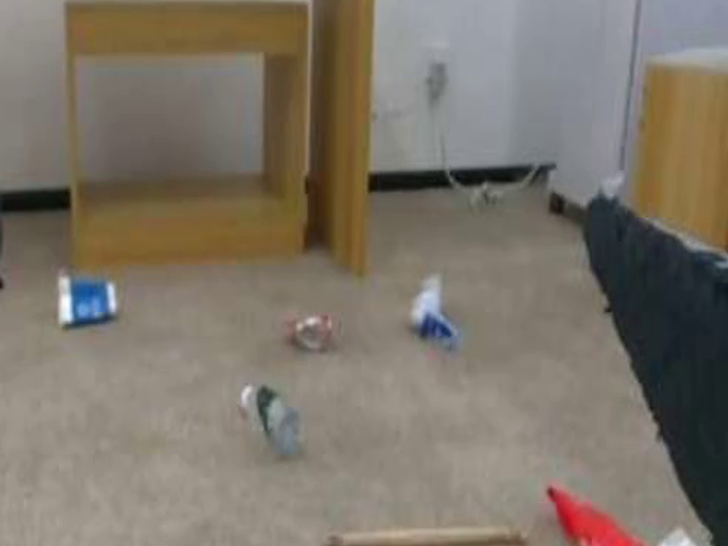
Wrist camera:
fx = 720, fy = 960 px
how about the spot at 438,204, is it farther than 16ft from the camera nope
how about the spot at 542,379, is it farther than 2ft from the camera yep
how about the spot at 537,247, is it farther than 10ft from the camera nope
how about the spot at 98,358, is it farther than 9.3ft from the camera nope
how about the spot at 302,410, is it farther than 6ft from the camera nope
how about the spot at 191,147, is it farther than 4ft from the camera yep
